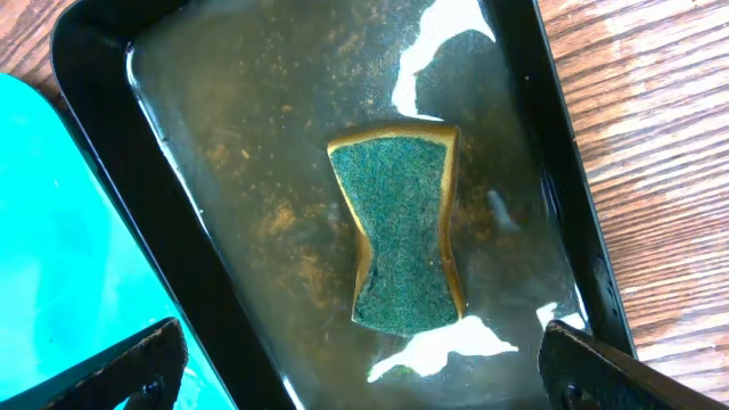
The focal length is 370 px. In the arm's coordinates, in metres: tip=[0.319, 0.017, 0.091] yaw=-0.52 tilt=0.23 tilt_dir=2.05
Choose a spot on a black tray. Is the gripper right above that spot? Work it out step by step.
Black tray: at (99, 27)
Going straight down, the gripper lands at: (393, 237)
Gap right in the image ≈ -0.134 m
Gap up in the image ≈ 0.087 m
Image right, in the arm's axes = (cos(yaw), sin(yaw)) = (cos(-0.52), sin(-0.52)) = (0.868, -0.497)
Image up, in the arm's axes = (-sin(yaw), cos(yaw)) = (0.497, 0.868)
Move = gap right × image right + gap up × image up = -0.134 × (0.868, -0.497) + 0.087 × (0.497, 0.868) = (-0.073, 0.142) m
Goal = tip + move = (0.319, 0.017) + (-0.073, 0.142) = (0.246, 0.159) m
Length of the move = √((-0.073)² + 0.142²) = 0.160 m
Lined up (within 0.02 m)? 0.160 ≥ 0.02, so no
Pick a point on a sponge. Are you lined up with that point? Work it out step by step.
Sponge: at (393, 161)
Going straight down, the gripper lands at: (393, 237)
Gap right in the image ≈ -0.001 m
Gap up in the image ≈ 0.033 m
Image right, in the arm's axes = (cos(yaw), sin(yaw)) = (cos(-0.52), sin(-0.52)) = (0.868, -0.497)
Image up, in the arm's axes = (-sin(yaw), cos(yaw)) = (0.497, 0.868)
Move = gap right × image right + gap up × image up = -0.001 × (0.868, -0.497) + 0.033 × (0.497, 0.868) = (0.016, 0.029) m
Goal = tip + move = (0.319, 0.017) + (0.016, 0.029) = (0.335, 0.046) m
Length of the move = √(0.016² + 0.029²) = 0.033 m
Lined up (within 0.02 m)? 0.033 ≥ 0.02, so no
